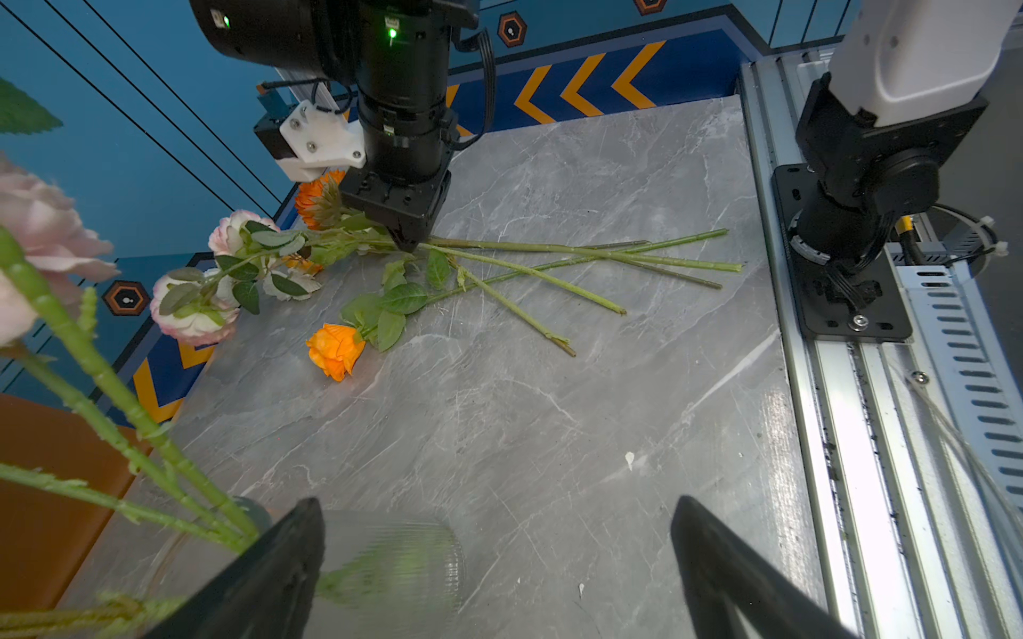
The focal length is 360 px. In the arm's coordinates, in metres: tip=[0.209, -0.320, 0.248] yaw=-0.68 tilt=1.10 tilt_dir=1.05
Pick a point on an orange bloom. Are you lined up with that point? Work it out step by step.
Orange bloom: pixel (335, 349)
Where the gripper would land if lowered vertically: (585, 559)
Offset right in the picture ≈ -0.251 m
Offset up in the picture ≈ 0.194 m
Picture right, in the arm's axes = (cos(yaw), sin(yaw)) = (cos(-0.68), sin(-0.68)) = (0.778, -0.629)
Picture up, in the arm's axes = (-sin(yaw), cos(yaw)) = (0.629, 0.778)
Move = offset right × picture right + offset up × picture up = -0.251 × (0.778, -0.629) + 0.194 × (0.629, 0.778) = (-0.073, 0.309) m
Target = tip + move = (0.209, -0.320) + (-0.073, 0.309) = (0.136, -0.011) m
Distance to move = √((-0.073)² + 0.309²) = 0.318 m
Lined up (within 0.02 m)? 0.318 ≥ 0.02, so no
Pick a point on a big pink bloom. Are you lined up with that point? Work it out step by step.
Big pink bloom: pixel (225, 238)
Where the gripper would land if lowered vertically: (585, 559)
Offset right in the picture ≈ -0.322 m
Offset up in the picture ≈ 0.271 m
Picture right, in the arm's axes = (cos(yaw), sin(yaw)) = (cos(-0.68), sin(-0.68)) = (0.778, -0.629)
Picture up, in the arm's axes = (-sin(yaw), cos(yaw)) = (0.629, 0.778)
Move = offset right × picture right + offset up × picture up = -0.322 × (0.778, -0.629) + 0.271 × (0.629, 0.778) = (-0.080, 0.413) m
Target = tip + move = (0.209, -0.320) + (-0.080, 0.413) = (0.129, 0.093) m
Distance to move = √((-0.080)² + 0.413²) = 0.421 m
Lined up (within 0.02 m)? 0.421 ≥ 0.02, so no
